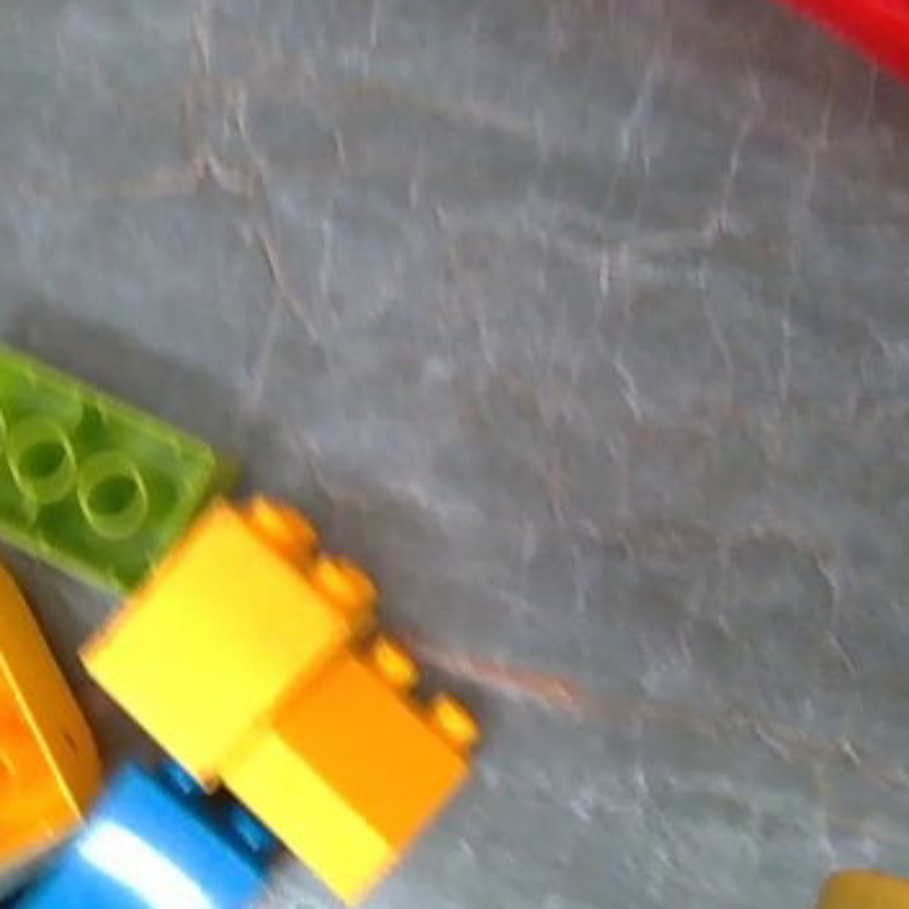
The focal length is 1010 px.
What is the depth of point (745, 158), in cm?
19.5
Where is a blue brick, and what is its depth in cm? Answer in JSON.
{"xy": [142, 897], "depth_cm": 17.5}
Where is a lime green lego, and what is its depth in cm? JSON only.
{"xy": [68, 472], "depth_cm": 19.1}
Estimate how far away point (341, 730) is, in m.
0.177
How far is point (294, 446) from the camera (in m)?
0.206
